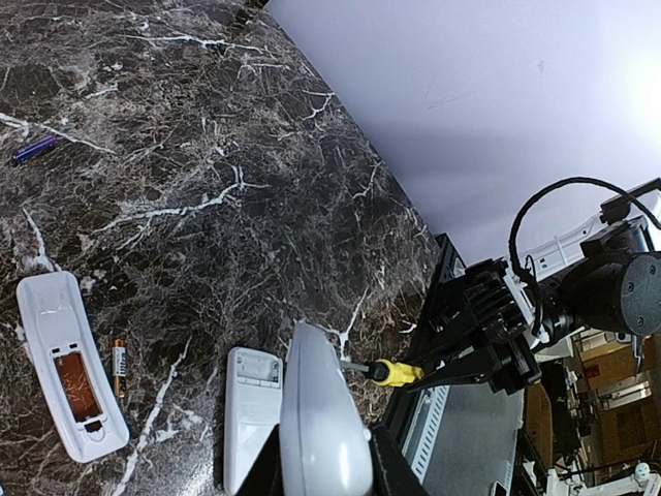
Prompt: Tell me if the surface at (172,283) is beyond 20 inches from the camera. Return a boolean.
Response: False

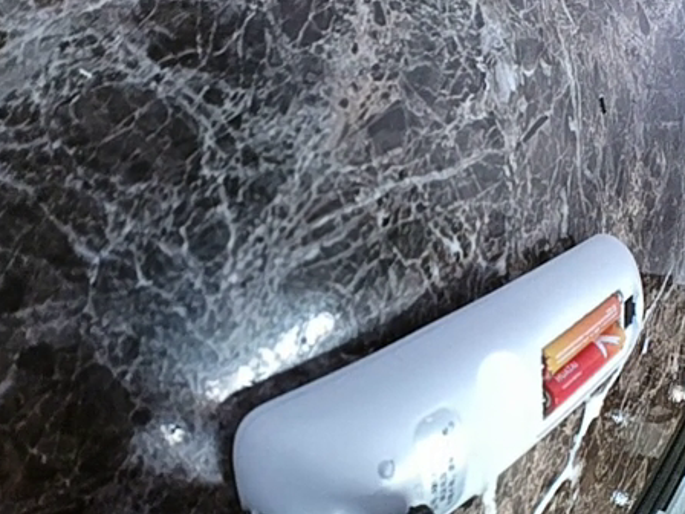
Prompt: Tell me if the surface at (338,13) is beyond 1.7 inches from the camera. Return a boolean.
Response: True

